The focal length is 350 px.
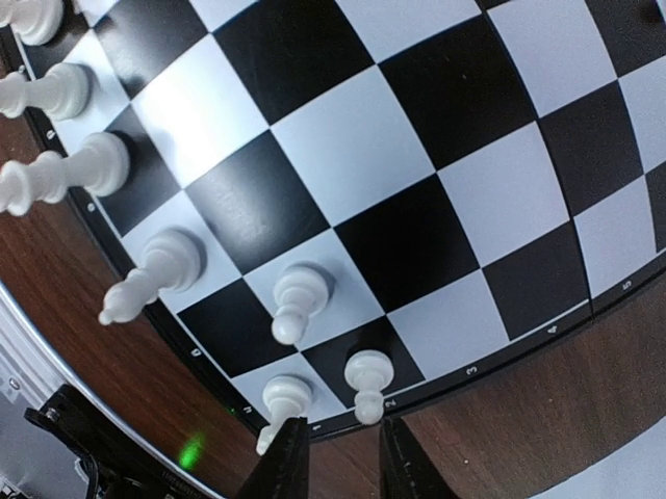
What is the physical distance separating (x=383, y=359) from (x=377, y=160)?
0.200 feet

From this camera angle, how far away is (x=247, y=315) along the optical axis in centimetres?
10.8

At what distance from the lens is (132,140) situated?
9.0cm

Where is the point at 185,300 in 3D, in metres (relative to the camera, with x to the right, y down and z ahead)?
(-0.050, 0.018, 0.108)

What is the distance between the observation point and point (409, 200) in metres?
0.09

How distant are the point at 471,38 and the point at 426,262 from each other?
0.203ft

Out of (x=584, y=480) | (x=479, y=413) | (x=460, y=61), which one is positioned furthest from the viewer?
(x=584, y=480)

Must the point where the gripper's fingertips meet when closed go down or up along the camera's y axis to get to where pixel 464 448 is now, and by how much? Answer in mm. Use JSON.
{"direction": "down", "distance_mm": 47}

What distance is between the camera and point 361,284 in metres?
0.10

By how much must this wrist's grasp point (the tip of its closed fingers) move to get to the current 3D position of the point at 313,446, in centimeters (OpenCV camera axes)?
(-1.4, 4.4, 6.4)

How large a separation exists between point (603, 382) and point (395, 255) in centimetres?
13.6

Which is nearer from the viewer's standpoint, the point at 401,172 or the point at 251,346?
the point at 401,172

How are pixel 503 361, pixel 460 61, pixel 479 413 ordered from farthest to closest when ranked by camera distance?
pixel 479 413 > pixel 503 361 > pixel 460 61

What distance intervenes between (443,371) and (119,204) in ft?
0.40

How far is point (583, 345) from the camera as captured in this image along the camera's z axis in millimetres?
124

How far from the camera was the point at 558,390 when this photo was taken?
134 millimetres

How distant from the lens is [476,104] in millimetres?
80

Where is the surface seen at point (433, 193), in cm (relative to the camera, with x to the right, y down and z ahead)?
(2.5, -1.4, 9.0)

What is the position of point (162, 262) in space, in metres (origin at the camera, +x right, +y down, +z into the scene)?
(-0.049, 0.004, 0.090)

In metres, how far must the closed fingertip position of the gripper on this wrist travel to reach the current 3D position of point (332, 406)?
0.03

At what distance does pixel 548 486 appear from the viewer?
0.17 m

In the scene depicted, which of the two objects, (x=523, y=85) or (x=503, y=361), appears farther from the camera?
(x=503, y=361)

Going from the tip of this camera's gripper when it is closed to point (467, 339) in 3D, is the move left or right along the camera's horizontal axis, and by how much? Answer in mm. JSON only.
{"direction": "right", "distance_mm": 40}

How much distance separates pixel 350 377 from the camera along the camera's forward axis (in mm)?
108

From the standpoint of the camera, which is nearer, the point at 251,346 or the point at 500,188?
the point at 500,188

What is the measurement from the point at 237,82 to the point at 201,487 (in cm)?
24.0

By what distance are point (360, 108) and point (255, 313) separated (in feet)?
0.22
